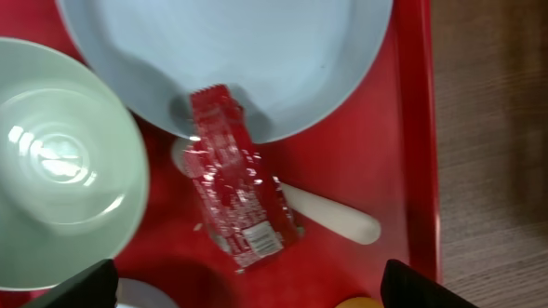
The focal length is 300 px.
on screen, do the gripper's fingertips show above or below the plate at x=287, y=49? below
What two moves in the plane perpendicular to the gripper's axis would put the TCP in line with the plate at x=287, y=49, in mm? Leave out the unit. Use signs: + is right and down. +23, -56
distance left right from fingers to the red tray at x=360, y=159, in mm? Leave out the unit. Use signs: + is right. +78
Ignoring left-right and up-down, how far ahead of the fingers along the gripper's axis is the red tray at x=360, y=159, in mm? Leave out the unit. 126
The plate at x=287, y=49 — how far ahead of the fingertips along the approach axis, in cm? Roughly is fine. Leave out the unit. 14
